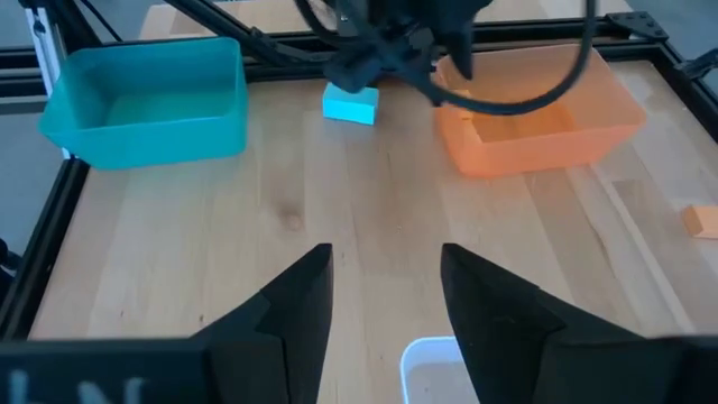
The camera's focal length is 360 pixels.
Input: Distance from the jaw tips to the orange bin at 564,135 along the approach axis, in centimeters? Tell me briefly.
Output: 25.8 centimetres.
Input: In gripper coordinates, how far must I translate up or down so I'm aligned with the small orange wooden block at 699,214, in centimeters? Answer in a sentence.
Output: It's 8.3 centimetres down.
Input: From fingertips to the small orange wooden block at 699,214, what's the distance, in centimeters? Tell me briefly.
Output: Estimated at 41.1 centimetres.
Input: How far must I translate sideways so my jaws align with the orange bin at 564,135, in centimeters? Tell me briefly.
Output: From here, 19.0 centimetres right.
